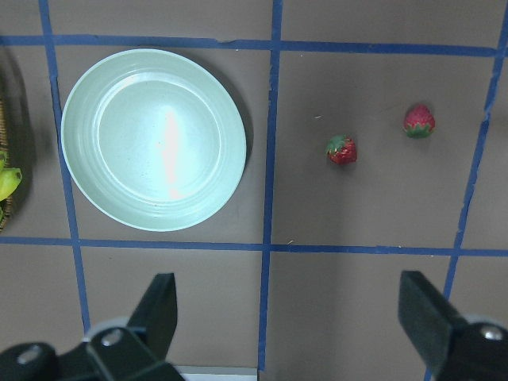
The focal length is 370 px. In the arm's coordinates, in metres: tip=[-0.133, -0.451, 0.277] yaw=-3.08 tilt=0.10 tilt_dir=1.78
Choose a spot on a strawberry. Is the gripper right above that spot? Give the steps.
Strawberry: pixel (341, 148)
Going straight down, the gripper lands at: (271, 150)
Offset right in the picture ≈ 0.074 m
Offset up in the picture ≈ 0.005 m
Picture right, in the arm's axes = (cos(yaw), sin(yaw)) = (cos(-3.08), sin(-3.08)) = (-0.998, -0.062)
Picture up, in the arm's axes = (-sin(yaw), cos(yaw)) = (0.062, -0.998)
Move = offset right · picture right + offset up · picture up = 0.074 · (-0.998, -0.062) + 0.005 · (0.062, -0.998) = (-0.074, -0.010) m
New position = tip + move = (-0.133, -0.451) + (-0.074, -0.010) = (-0.207, -0.461) m
Length of the move = √((-0.074)² + (-0.010)²) = 0.075 m
Lined up (within 0.02 m)? 0.075 ≥ 0.02, so no
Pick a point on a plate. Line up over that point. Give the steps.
Plate: pixel (154, 132)
Going straight down, the gripper lands at: (271, 150)
Offset right in the picture ≈ -0.132 m
Offset up in the picture ≈ 0.023 m
Picture right, in the arm's axes = (cos(yaw), sin(yaw)) = (cos(-3.08), sin(-3.08)) = (-0.998, -0.062)
Picture up, in the arm's axes = (-sin(yaw), cos(yaw)) = (0.062, -0.998)
Move = offset right · picture right + offset up · picture up = -0.132 · (-0.998, -0.062) + 0.023 · (0.062, -0.998) = (0.133, -0.015) m
New position = tip + move = (-0.133, -0.451) + (0.133, -0.015) = (0.000, -0.466) m
Length of the move = √(0.133² + (-0.015)²) = 0.134 m
Lined up before the move (within 0.02 m)? 0.134 ≥ 0.02, so no
